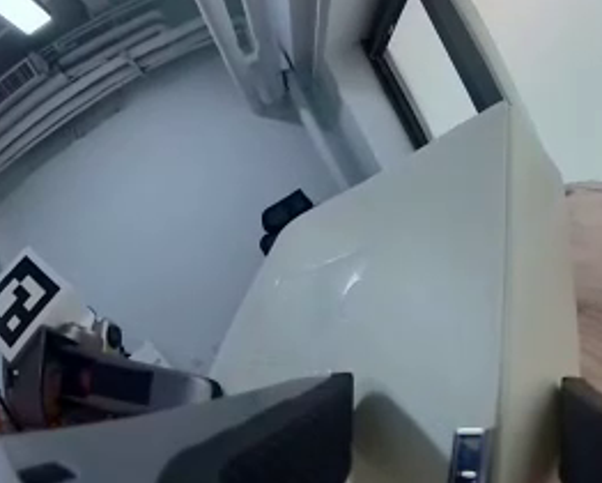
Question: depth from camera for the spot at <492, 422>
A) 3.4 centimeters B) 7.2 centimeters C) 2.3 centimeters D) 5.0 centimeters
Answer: B

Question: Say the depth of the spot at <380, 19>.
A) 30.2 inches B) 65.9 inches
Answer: B

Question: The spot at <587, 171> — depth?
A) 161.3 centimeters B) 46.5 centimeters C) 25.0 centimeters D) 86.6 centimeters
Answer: D

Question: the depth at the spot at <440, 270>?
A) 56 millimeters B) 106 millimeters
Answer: B

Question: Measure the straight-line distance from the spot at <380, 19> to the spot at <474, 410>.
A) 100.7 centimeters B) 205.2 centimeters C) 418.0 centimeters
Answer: B

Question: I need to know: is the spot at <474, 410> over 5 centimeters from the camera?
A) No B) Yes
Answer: B

